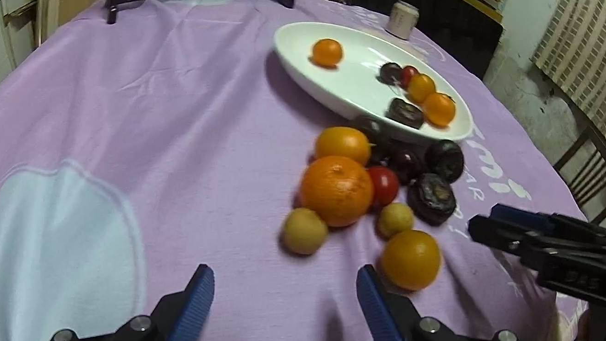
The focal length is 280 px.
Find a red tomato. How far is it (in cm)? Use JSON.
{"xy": [385, 181], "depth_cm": 18.0}
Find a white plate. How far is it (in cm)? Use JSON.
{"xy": [351, 89], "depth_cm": 29.0}
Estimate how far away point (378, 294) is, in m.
0.094
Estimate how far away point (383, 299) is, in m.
0.090
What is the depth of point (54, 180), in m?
0.141
